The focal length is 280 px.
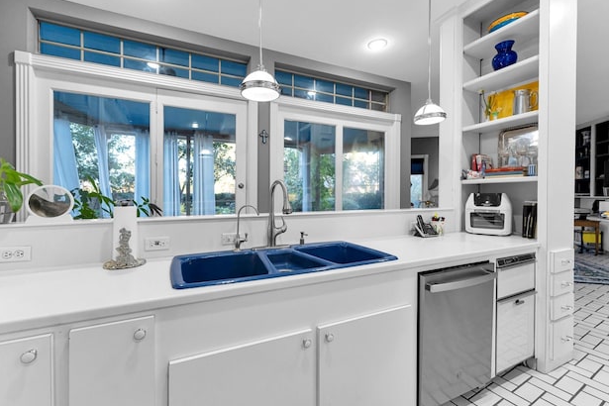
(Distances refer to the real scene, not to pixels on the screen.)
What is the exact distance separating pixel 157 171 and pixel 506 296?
303cm

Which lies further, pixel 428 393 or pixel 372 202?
pixel 372 202

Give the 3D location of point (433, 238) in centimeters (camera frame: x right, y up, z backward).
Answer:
(95, -26, -209)

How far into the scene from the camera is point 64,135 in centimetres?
250

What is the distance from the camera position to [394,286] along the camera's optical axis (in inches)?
52.3

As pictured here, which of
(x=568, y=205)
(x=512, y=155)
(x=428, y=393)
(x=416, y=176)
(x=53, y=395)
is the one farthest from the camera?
(x=416, y=176)

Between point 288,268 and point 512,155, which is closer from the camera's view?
point 288,268

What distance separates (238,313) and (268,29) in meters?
2.77

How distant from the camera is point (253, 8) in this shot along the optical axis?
2.49 metres

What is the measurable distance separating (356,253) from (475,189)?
1.53 m

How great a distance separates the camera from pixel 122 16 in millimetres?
2598

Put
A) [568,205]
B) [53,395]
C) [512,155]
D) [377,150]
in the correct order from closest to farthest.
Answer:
[53,395] < [568,205] < [512,155] < [377,150]

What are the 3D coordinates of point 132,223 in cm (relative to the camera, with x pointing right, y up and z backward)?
(-81, -10, -131)

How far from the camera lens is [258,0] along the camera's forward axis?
2.39 meters

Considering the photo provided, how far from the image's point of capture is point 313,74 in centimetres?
363

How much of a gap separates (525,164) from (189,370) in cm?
255

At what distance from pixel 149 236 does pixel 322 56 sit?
294 centimetres

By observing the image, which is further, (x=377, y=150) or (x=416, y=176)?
(x=416, y=176)

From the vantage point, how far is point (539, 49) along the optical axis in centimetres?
204

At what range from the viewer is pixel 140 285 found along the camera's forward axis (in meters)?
1.02

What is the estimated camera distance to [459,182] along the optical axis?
7.82ft

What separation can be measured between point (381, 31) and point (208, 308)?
9.76 ft

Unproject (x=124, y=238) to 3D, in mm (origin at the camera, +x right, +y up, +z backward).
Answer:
(-822, -161, -1271)
